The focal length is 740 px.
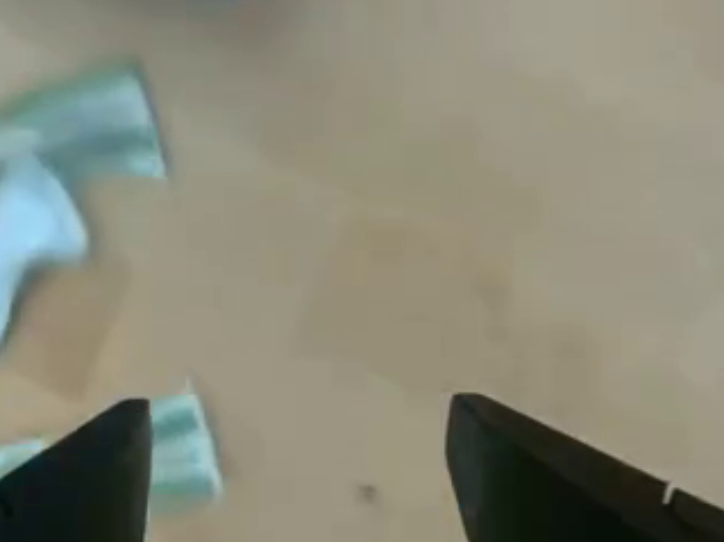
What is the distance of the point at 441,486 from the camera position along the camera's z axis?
22.7cm

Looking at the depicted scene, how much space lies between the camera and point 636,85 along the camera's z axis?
21.5cm

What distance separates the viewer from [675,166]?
21.9 cm

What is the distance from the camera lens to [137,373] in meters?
0.21

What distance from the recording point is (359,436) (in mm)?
222

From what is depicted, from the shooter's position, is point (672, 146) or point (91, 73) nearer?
point (91, 73)

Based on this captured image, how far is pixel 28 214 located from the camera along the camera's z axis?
0.656ft

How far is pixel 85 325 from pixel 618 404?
158 mm

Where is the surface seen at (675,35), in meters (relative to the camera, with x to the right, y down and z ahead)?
(0.081, -0.062, 0.214)

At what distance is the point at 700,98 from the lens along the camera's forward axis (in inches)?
8.55

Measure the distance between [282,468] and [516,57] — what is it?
0.13 metres

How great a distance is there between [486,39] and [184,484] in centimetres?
15.5

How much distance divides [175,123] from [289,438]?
0.10 m

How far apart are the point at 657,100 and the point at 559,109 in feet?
0.08

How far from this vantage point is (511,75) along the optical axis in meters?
0.21

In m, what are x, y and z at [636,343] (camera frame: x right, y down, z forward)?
(0.076, 0.021, 0.226)

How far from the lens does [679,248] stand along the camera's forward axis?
0.22m

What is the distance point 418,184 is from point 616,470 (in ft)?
0.45

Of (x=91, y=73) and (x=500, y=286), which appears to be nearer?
(x=91, y=73)

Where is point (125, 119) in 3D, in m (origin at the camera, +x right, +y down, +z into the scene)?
(-0.066, -0.043, 0.200)
